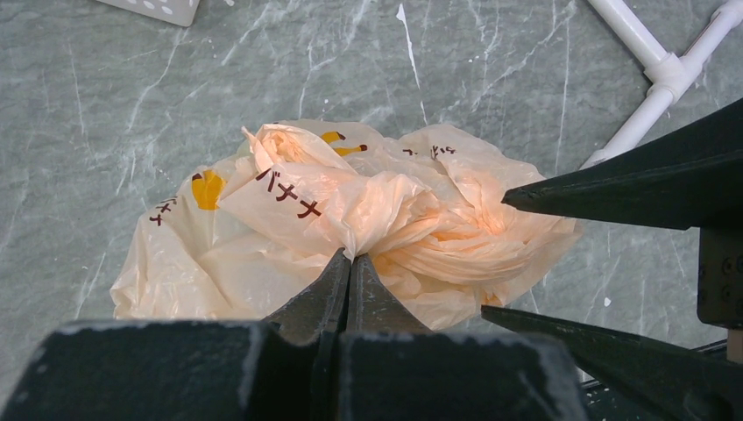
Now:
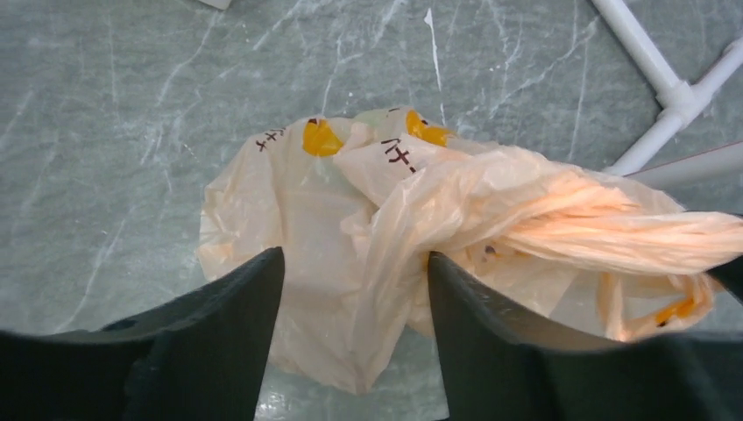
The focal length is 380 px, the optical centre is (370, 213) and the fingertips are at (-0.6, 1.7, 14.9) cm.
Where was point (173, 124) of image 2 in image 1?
[145, 149]
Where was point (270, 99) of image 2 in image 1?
[243, 114]
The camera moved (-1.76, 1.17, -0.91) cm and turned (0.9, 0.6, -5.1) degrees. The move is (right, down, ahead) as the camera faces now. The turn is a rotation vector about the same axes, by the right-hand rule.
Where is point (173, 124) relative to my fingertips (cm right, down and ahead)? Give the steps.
Match in image 1: (145, 149)
Lens distortion: small
With the camera's turn undone = (145, 149) rotated by (-0.9, -0.6, 5.1) degrees = (147, 135)
Disparity in x = 147 - 173 = -26 px
Pixels from centre = 147 - 370 = -223 px
Depth = (focal length * move right - pixels from centre * move ahead) / disparity = (380 * (-1.76) - (-223) * (-0.91)) / (-26) = (-668.8 - 202.93) / (-26) = -871.73 / (-26) = 33.5 cm
Right of the camera ≈ -17.6 cm
Down from the camera ≈ -7.9 cm
From the fingertips = (right, down, depth) - fingertips = (-17.6, -7.9, 33.5) - (-0.6, 1.7, 14.9) = (-17.0, -9.6, 18.6) cm
Between the fingers? no
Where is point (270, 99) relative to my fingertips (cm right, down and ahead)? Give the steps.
Match in image 1: (243, 114)
Lens distortion: small
With the camera's turn undone = (243, 114) rotated by (-0.9, -0.6, 5.1) degrees = (248, 109)
Disparity in x = 248 - 270 = -22 px
Pixels from centre = 248 - 370 = -122 px
Depth = (focal length * move right - pixels from centre * move ahead) / disparity = (380 * (-1.76) - (-122) * (-0.91)) / (-22) = (-668.8 - 111.02) / (-22) = -779.82 / (-22) = 35.4 cm
Right of the camera = (x - centre x) * depth / focal length = (270 - 370) * 35.4 / 380 = -9.3 cm
Down from the camera = (y - centre y) * depth / focal length = (99 - 213) * 35.4 / 380 = -10.6 cm
From the fingertips = (right, down, depth) - fingertips = (-9.3, -10.6, 35.4) - (-0.6, 1.7, 14.9) = (-8.7, -12.3, 20.5) cm
Between the fingers? no
